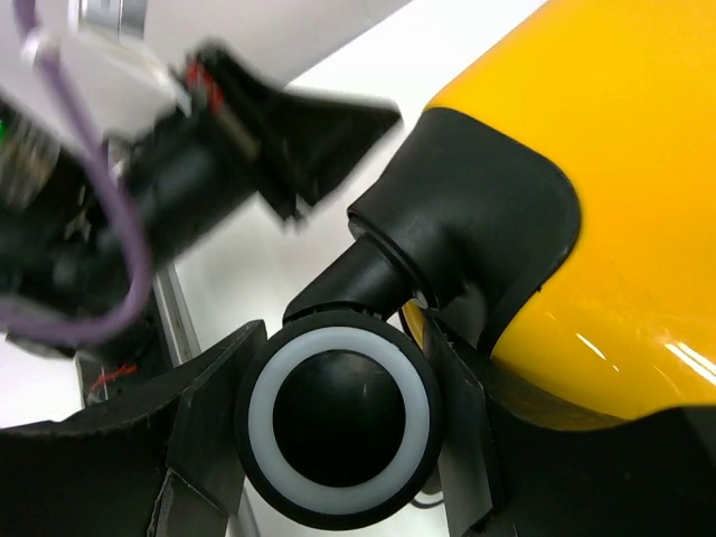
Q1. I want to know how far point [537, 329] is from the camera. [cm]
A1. About 10.3 centimetres

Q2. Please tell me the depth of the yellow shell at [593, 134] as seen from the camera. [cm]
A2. About 10.4 centimetres

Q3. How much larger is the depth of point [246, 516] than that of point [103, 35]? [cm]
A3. About 15.9 centimetres

